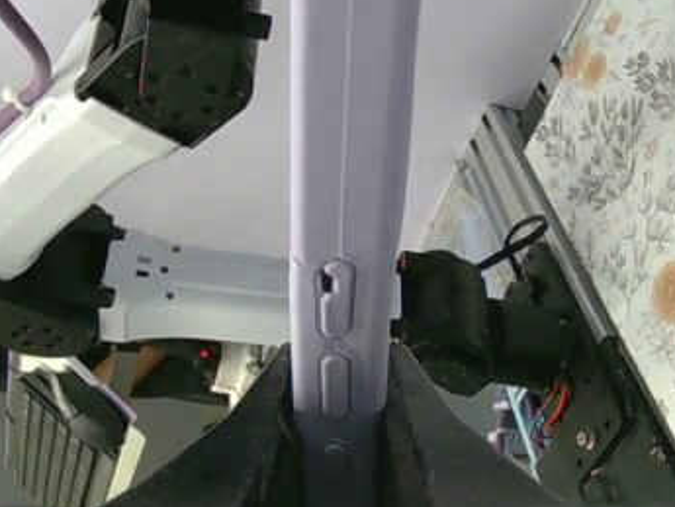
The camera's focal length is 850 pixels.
### Which has the larger distance to the camera, the point at (343, 231) or the point at (210, 30)?
point at (210, 30)

### Estimate the camera's range to the point at (44, 112). Give it in inches. Round it. Leave out the unit.
15

### Can you estimate how far the case at (357, 59) is from the point at (44, 112)? Give it in inches. Round it. Leave out the unit.
13

### Ranking the case at (357, 59) and the point at (630, 226) by distance from the camera, which comes out farther?
point at (630, 226)

### Depth to the point at (329, 67), please. Give it in inches. Round it. Leave out the unit.
3

### For this image, determine the depth of the point at (362, 298). Give it in inches. Round it. Leave out the unit.
4

